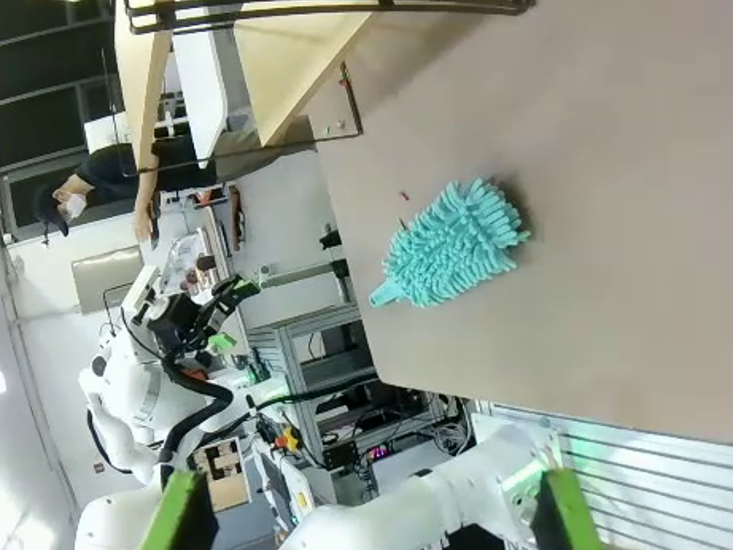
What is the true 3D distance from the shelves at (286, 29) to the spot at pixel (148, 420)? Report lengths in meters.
0.599m.

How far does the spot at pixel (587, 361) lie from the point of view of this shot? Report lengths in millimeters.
547mm.

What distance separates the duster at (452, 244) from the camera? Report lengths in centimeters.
65.1cm.

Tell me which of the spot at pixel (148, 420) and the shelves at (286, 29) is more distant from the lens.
The spot at pixel (148, 420).

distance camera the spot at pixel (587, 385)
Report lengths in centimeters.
55.4cm.

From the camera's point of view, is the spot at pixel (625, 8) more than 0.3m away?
Yes.

